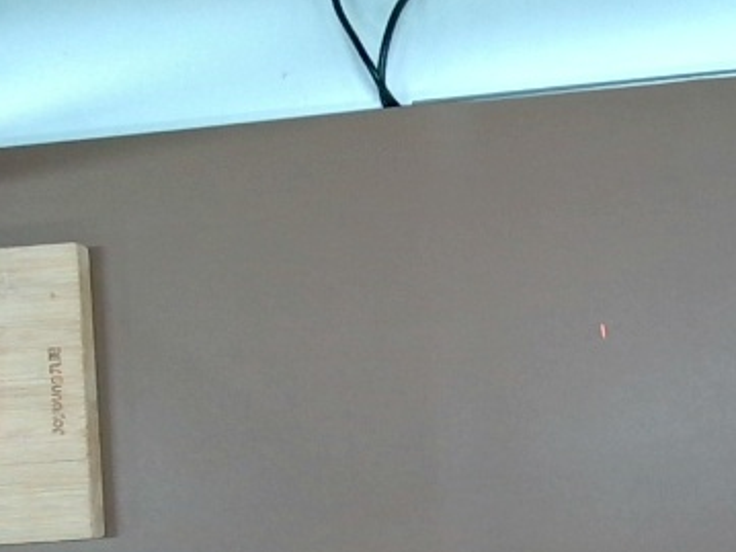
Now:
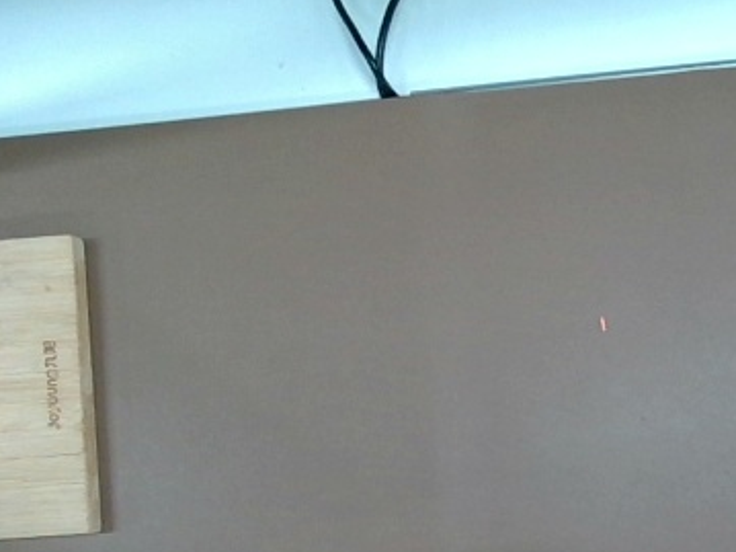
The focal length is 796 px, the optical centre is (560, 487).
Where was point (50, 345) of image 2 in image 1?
[54, 352]
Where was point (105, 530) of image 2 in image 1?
[108, 535]
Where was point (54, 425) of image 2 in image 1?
[58, 431]
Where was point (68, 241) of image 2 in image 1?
[73, 248]
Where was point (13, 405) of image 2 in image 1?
[17, 411]
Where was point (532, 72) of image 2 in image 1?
[532, 82]
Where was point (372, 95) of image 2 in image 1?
[373, 104]
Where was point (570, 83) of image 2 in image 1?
[571, 92]
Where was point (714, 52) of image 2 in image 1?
[713, 62]
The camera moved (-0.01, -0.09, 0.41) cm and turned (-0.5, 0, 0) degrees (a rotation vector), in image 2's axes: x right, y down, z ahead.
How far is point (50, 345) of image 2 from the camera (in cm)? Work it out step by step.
In image 1: (54, 352)
Lens distortion: small
Without the rotation = (54, 352) rotated by (0.5, 0, 0) degrees = (53, 345)
Disparity in x = 53 - 50 = 3 px, too small to triangulate
Depth by eye ≈ 62.1 cm
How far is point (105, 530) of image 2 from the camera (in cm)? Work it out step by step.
In image 1: (108, 535)
Lens distortion: small
Without the rotation = (108, 535) rotated by (0.5, 0, 0) degrees = (108, 528)
Disparity in x = 108 - 105 = 3 px, too small to triangulate
Depth by eye ≈ 63.6 cm
